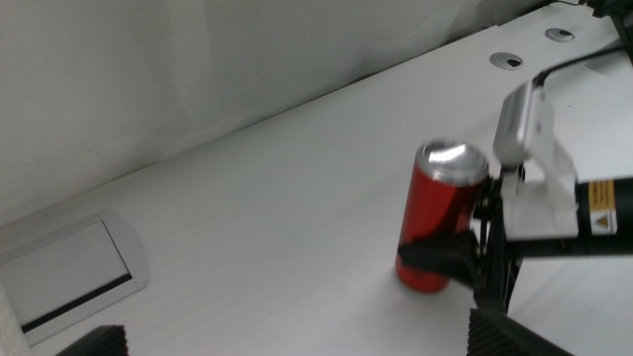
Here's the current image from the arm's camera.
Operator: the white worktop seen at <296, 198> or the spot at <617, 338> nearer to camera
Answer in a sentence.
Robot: In the comparison between the white worktop seen at <296, 198> and the spot at <617, 338>, the closer to the camera is the spot at <617, 338>.
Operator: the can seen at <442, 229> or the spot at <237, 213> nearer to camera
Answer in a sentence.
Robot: In the comparison between the can seen at <442, 229> and the spot at <237, 213>, the closer to the camera is the can seen at <442, 229>.
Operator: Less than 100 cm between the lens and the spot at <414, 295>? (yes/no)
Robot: yes
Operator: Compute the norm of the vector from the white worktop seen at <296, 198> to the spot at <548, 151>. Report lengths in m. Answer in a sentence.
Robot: The straight-line distance between the white worktop seen at <296, 198> and the spot at <548, 151> is 0.278 m.
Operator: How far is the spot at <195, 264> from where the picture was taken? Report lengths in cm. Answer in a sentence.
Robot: The range from the camera to the spot at <195, 264> is 45.4 cm.
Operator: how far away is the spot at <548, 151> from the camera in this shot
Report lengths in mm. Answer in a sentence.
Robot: The range from the camera to the spot at <548, 151> is 291 mm.
